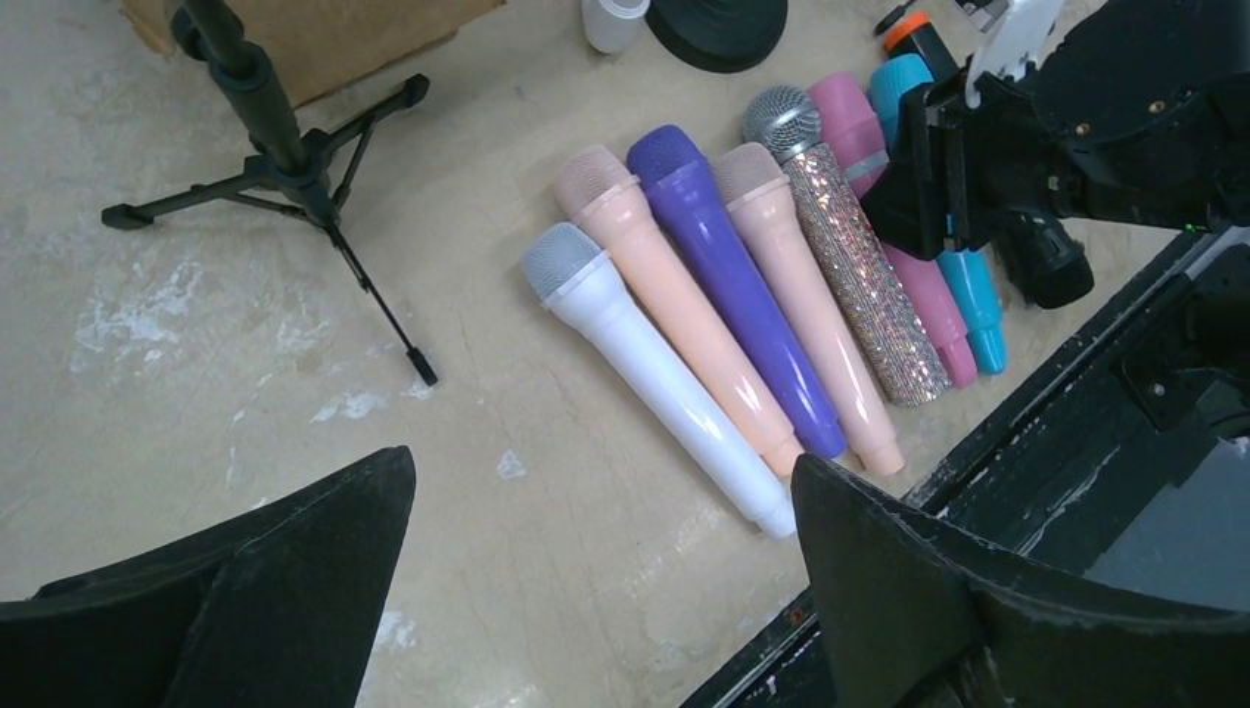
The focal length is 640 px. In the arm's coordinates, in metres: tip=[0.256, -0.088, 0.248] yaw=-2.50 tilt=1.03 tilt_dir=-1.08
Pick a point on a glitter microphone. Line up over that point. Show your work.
Glitter microphone: at (783, 117)
Where the gripper would land: (518, 464)
Gap right in the image: about 0.154 m
Gap up in the image: about 0.219 m
Image right, in the arm's axes = (cos(yaw), sin(yaw)) = (cos(-2.50), sin(-2.50)) = (-0.801, -0.598)
Image up, in the arm's axes = (-sin(yaw), cos(yaw)) = (0.598, -0.801)
Move = gap right * image right + gap up * image up = 0.154 * (-0.801, -0.598) + 0.219 * (0.598, -0.801) = (0.008, -0.268) m
Target = tip + move = (0.256, -0.088) + (0.008, -0.268) = (0.264, -0.356) m
Distance to move = sqrt(0.008^2 + (-0.268)^2) = 0.268 m
Lined up already (within 0.02 m)? 0.268 >= 0.02, so no
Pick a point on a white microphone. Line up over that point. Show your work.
White microphone: at (566, 264)
Where the gripper would land: (518, 464)
Gap right in the image: about 0.018 m
Gap up in the image: about 0.109 m
Image right, in the arm's axes = (cos(yaw), sin(yaw)) = (cos(-2.50), sin(-2.50)) = (-0.801, -0.598)
Image up, in the arm's axes = (-sin(yaw), cos(yaw)) = (0.598, -0.801)
Move = gap right * image right + gap up * image up = 0.018 * (-0.801, -0.598) + 0.109 * (0.598, -0.801) = (0.051, -0.098) m
Target = tip + move = (0.256, -0.088) + (0.051, -0.098) = (0.307, -0.186) m
Distance to move = sqrt(0.051^2 + (-0.098)^2) = 0.110 m
Lined up already (within 0.02 m)? 0.110 >= 0.02, so no
